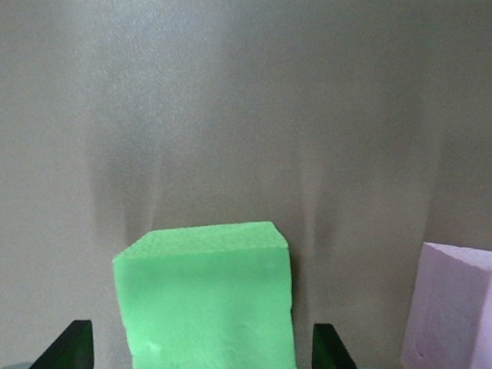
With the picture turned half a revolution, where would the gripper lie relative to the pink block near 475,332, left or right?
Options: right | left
right
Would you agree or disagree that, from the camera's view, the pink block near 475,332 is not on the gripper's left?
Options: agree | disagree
agree
